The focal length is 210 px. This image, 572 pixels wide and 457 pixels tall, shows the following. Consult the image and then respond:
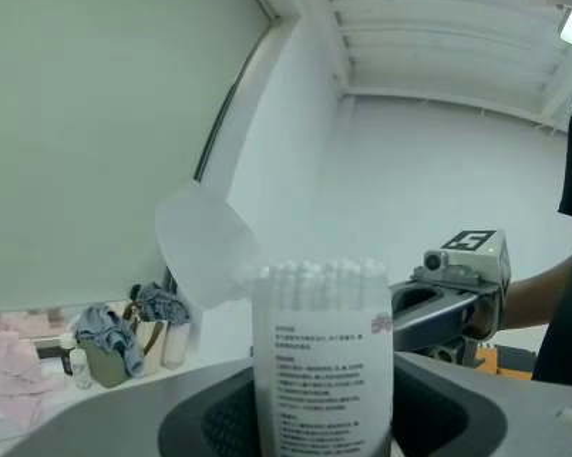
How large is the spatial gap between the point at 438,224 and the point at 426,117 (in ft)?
3.637

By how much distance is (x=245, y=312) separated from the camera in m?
1.392

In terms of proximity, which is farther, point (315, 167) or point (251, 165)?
point (315, 167)

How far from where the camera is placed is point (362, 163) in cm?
192.7

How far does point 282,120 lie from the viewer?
54.59 inches

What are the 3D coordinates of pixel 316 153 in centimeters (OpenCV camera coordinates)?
(25.6, -67.9, 187.3)

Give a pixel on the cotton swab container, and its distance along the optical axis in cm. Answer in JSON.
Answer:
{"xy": [323, 377], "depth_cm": 6.4}

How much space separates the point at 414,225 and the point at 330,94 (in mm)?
1491

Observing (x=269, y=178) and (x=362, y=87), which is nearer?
(x=269, y=178)

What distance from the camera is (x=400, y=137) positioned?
71.01 inches

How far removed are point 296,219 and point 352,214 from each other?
0.529 meters

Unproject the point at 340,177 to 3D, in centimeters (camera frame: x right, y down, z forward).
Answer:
(51.1, -50.0, 199.4)

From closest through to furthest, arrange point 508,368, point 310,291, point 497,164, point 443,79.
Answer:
point 310,291, point 508,368, point 497,164, point 443,79

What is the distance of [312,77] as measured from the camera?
1577 millimetres

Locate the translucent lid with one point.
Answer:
[202, 254]

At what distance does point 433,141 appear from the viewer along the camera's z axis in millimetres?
1652

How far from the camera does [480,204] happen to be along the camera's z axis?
4.509 feet

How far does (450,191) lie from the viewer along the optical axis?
1519mm

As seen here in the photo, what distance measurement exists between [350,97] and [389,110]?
451 mm
